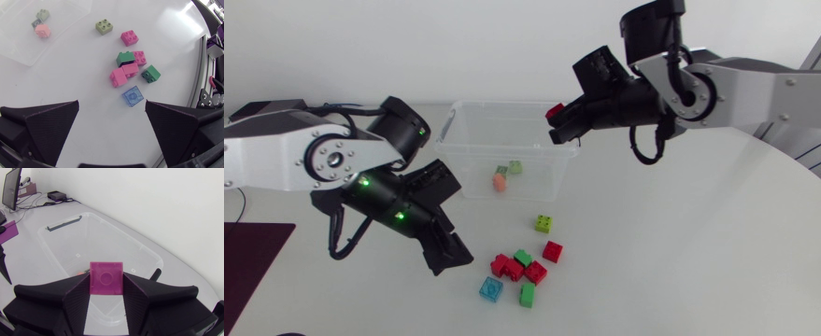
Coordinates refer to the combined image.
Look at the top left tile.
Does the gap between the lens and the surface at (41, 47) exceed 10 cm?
Yes.
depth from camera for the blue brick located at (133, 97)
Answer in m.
0.203 m.
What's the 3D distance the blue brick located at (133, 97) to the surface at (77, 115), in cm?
11.8 cm.
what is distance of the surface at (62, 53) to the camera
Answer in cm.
21.8 cm.
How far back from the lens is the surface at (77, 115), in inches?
8.0 in.
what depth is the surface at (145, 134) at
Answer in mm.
216 mm.
